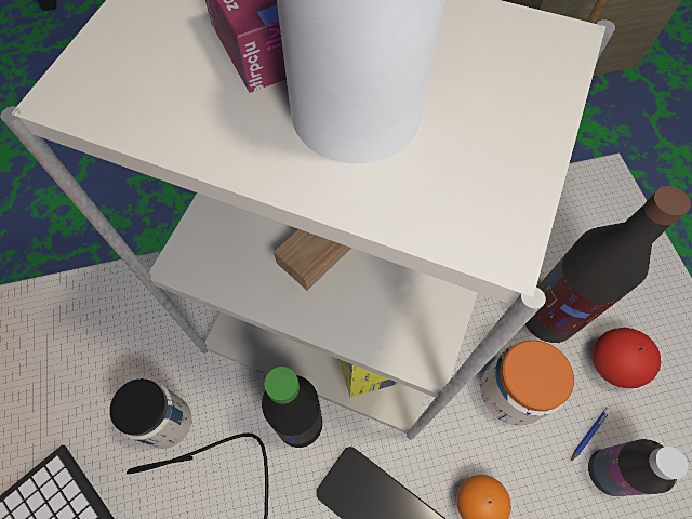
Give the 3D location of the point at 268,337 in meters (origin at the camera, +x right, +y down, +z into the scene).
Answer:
(-0.105, 0.106, 0.713)

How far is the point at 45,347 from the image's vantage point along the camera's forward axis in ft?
2.359

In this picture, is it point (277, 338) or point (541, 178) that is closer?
point (541, 178)

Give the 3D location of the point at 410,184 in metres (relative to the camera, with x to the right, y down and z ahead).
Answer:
(0.033, -0.038, 0.274)

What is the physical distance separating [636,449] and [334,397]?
339 millimetres

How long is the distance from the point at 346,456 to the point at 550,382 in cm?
25.7

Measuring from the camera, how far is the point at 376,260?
510 millimetres

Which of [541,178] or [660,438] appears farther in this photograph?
[660,438]

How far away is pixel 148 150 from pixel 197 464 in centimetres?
49.6

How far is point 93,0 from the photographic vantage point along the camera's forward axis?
228.7 cm

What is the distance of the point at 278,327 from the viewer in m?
0.480

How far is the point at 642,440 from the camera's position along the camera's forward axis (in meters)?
0.586

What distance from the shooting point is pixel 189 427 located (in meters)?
0.668

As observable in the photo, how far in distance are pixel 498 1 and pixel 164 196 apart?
5.560ft

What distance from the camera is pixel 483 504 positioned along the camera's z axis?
0.593 metres

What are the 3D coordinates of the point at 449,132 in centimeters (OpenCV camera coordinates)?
(5.5, -6.8, 28.8)

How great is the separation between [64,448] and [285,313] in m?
0.389

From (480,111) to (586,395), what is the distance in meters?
0.536

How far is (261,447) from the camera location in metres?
0.664

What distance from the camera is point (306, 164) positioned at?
279 millimetres
